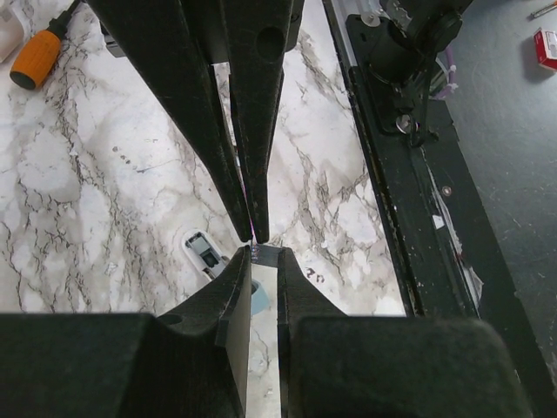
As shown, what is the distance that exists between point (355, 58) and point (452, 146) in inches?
6.89

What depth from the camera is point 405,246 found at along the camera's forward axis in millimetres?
377

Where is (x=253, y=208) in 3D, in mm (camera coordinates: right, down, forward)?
(-10, -2, 129)

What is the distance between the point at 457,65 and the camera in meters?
0.506

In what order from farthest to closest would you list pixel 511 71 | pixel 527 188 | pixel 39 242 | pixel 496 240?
pixel 511 71 > pixel 527 188 > pixel 496 240 > pixel 39 242

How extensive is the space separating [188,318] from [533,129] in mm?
588

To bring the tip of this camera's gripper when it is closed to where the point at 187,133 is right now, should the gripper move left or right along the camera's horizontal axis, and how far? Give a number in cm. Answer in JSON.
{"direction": "left", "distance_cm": 2.2}

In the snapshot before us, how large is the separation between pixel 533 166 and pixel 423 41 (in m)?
0.249

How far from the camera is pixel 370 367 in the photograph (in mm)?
30

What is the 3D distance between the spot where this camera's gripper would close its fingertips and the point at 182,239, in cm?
19.3

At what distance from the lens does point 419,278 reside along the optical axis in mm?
365

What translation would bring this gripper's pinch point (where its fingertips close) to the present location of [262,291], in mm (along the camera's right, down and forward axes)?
(-8, 40, 107)

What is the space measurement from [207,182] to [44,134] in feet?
0.536

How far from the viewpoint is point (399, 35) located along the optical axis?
1.311 ft

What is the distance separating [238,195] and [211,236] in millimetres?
214

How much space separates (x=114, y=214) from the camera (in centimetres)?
31.7

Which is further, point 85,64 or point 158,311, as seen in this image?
point 85,64

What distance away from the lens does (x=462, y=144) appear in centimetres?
44.9

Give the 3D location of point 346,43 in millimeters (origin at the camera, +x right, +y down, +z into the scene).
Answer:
(91, -235, 471)

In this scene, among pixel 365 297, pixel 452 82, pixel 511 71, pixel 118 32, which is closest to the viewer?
pixel 118 32

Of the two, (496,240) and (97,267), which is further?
(496,240)

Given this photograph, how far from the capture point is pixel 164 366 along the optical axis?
48 mm

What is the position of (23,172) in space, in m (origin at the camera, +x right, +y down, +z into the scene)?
(-0.238, -0.037, 0.312)

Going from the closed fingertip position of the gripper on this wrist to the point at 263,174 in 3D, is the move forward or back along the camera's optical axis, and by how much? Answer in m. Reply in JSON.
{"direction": "back", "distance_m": 0.029}

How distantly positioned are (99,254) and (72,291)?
3.6 cm

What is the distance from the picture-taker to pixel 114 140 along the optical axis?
0.344 meters
